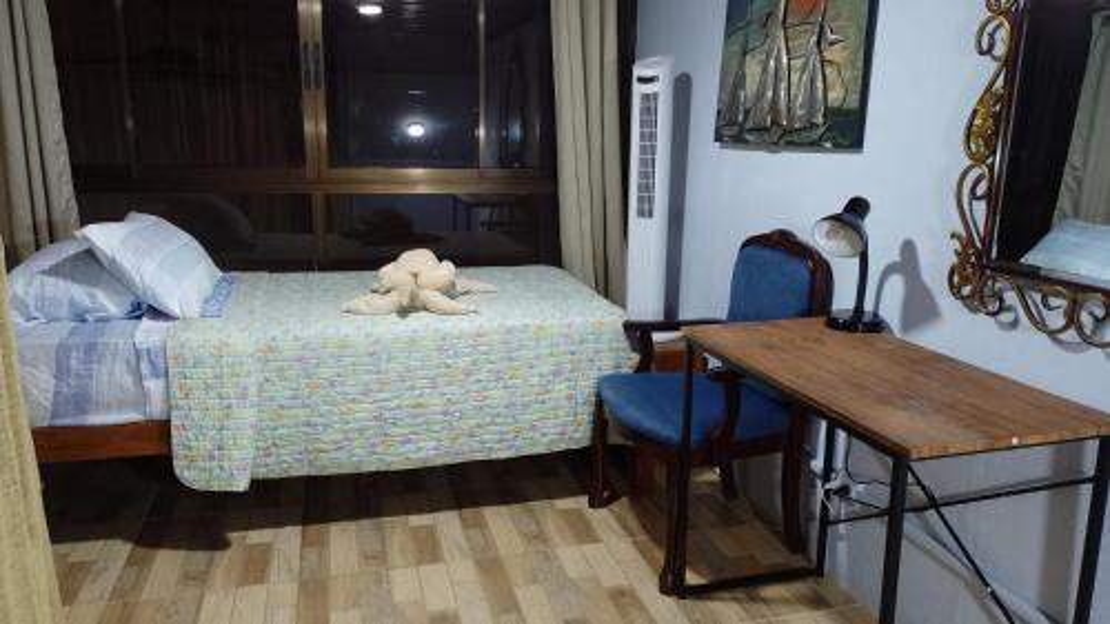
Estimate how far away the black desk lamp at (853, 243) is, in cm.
201.0
